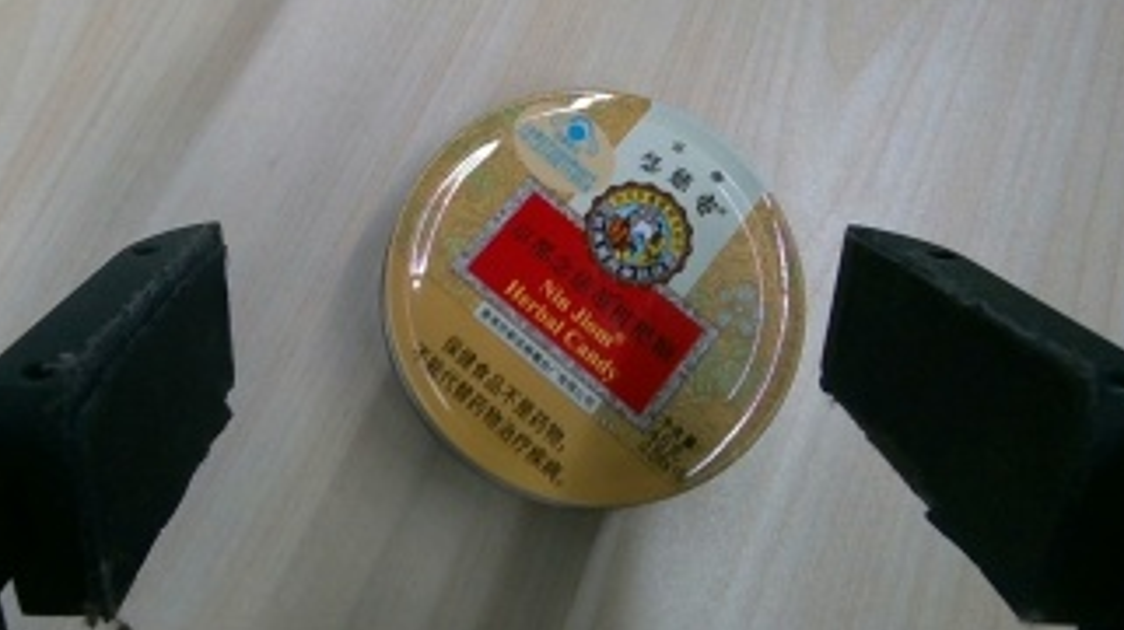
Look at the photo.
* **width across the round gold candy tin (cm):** 6.9
